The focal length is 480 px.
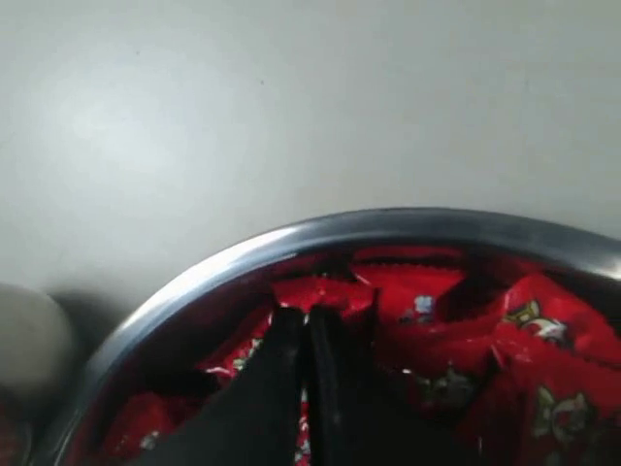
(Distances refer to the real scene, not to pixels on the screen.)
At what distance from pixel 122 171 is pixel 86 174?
16 millimetres

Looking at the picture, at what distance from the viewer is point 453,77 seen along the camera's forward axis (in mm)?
140

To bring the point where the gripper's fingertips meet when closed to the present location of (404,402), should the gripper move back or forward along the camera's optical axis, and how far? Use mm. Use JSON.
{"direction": "back", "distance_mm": 44}

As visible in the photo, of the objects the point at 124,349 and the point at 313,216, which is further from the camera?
the point at 313,216

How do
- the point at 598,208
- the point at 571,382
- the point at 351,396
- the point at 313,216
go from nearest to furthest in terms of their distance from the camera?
the point at 351,396 < the point at 571,382 < the point at 598,208 < the point at 313,216

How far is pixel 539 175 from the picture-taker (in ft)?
0.435

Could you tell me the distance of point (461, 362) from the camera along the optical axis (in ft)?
0.372

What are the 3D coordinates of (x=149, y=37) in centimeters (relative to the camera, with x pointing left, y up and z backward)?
(5.7, 6.3, -17.3)

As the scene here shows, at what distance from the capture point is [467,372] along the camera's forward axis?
0.370 feet

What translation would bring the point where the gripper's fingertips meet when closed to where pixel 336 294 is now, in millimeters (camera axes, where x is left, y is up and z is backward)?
(-7, 11, -2)

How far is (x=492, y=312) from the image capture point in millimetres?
115

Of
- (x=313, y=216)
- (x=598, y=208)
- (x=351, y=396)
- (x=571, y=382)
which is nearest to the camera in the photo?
(x=351, y=396)

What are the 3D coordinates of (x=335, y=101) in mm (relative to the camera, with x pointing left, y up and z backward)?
(-8, 35, -151)

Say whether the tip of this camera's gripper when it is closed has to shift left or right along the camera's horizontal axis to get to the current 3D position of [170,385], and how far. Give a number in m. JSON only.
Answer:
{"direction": "left", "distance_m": 0.040}

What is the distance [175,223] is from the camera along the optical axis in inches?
6.65

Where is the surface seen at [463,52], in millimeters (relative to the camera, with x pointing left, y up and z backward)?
(-45, 46, -140)

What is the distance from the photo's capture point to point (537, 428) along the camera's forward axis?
0.103 meters

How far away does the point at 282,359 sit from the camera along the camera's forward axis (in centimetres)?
8.9

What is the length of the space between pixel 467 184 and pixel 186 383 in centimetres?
10.2

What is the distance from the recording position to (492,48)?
0.137 meters

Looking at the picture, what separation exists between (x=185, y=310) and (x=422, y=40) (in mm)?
103

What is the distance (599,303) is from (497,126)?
0.182 feet

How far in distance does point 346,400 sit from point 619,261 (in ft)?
0.201

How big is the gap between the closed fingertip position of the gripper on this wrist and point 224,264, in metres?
0.028

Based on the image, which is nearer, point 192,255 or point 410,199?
point 410,199

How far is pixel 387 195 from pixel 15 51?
6.34 inches

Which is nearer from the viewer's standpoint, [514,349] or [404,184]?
[514,349]
